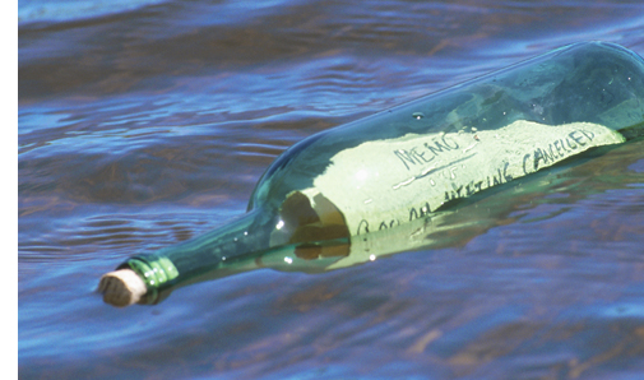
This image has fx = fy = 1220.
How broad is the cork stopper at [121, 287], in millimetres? About 19 millimetres
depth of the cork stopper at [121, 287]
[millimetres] About 640 millimetres
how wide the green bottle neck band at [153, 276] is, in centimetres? About 2.7 centimetres
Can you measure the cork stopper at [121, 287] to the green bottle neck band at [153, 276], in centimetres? About 1.8 centimetres
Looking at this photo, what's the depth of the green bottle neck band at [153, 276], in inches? About 25.1 inches
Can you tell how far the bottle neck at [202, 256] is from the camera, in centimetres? About 65.8 centimetres
